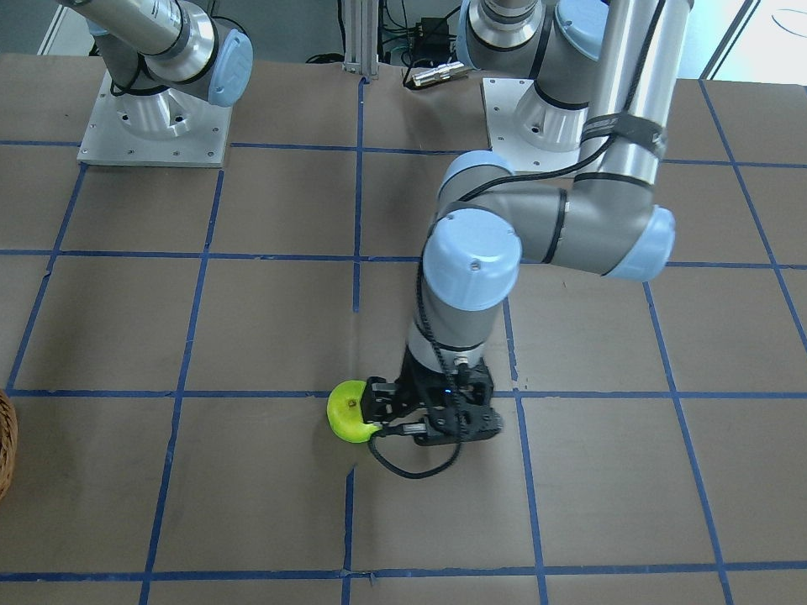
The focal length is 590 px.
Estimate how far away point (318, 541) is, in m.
0.75
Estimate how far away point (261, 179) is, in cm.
104.3
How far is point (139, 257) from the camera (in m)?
0.95
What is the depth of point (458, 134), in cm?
112.5
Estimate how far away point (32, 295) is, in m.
0.91
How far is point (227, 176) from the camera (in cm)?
104.4
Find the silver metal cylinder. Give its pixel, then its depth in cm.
(441, 72), 117.8 cm
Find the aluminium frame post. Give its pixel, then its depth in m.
(361, 17), 1.088 m
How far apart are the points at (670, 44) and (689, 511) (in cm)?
59.6
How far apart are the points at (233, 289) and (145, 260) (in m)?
0.15
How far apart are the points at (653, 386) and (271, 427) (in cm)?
56.5
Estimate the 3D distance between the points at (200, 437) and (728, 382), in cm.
78.4
